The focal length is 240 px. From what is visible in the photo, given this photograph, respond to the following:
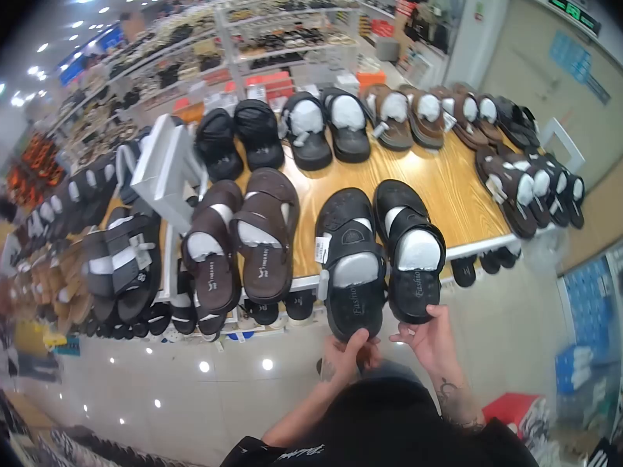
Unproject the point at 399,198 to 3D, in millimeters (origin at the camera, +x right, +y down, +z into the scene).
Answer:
(165, -67, 431)

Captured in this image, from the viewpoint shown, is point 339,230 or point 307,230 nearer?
point 339,230

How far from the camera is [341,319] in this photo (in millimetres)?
359

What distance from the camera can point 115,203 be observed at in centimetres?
47.3

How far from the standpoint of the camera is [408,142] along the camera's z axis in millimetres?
502

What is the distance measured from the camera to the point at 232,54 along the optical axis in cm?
148.9

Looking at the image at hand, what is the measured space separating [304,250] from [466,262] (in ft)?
2.16

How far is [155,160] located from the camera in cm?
36.2

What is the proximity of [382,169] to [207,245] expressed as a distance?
0.39 m

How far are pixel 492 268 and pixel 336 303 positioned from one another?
29.06 inches

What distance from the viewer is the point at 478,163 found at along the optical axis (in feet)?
1.56

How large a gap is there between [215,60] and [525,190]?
2215 mm

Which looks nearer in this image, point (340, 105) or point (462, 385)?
point (462, 385)

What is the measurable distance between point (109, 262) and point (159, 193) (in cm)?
18.2

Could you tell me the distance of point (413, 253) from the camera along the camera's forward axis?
1.105 feet

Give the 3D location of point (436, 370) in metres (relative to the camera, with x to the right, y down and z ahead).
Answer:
(0.204, 0.222, 0.307)

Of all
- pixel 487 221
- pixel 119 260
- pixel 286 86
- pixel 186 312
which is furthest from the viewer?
pixel 286 86

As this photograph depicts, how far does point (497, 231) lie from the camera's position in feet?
1.40

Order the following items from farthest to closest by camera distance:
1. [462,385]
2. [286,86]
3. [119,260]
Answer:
[286,86] > [119,260] > [462,385]

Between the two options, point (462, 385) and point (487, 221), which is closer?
point (462, 385)

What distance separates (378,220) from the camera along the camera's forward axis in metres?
0.43

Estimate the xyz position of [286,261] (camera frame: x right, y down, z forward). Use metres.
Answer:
(-0.041, 0.046, 0.391)

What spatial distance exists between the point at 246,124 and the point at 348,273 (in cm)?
44.5
